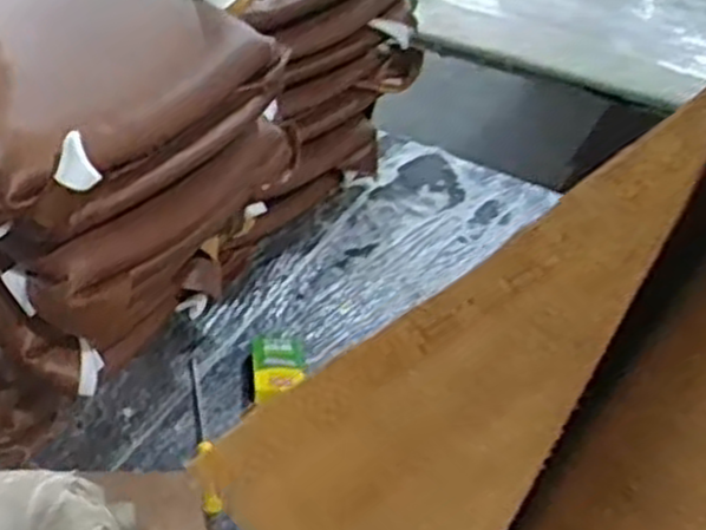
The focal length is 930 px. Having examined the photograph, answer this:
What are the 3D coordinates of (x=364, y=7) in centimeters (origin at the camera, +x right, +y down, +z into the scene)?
(1.1, -43.4, 167.7)

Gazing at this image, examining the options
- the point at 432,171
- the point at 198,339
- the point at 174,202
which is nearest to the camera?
the point at 174,202

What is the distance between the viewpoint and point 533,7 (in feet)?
8.842

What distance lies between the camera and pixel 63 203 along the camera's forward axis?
102.4 centimetres

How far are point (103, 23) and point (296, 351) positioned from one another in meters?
0.548

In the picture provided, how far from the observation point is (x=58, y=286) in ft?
3.471

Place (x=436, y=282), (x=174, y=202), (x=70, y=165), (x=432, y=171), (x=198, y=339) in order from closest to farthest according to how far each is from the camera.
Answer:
1. (x=70, y=165)
2. (x=174, y=202)
3. (x=198, y=339)
4. (x=436, y=282)
5. (x=432, y=171)

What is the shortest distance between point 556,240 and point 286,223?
4.328ft

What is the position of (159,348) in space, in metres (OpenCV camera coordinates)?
(-0.302, 0.130, 1.433)

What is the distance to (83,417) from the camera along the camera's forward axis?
1304 millimetres

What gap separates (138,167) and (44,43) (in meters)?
0.310

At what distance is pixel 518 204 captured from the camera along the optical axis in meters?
1.831

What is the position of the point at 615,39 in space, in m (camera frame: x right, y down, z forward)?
(0.645, -0.560, 2.603)

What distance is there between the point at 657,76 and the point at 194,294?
155.9 centimetres

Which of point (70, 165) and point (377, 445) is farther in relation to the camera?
point (70, 165)

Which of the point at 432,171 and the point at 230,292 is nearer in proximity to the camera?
the point at 230,292

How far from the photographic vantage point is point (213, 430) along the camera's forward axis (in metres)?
1.328

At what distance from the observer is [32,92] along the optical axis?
1.286 meters

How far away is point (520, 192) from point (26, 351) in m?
1.040

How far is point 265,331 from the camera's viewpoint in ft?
5.016

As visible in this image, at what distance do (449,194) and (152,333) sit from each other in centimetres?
65.5

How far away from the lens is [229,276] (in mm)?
1555

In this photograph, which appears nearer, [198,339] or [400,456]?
[400,456]
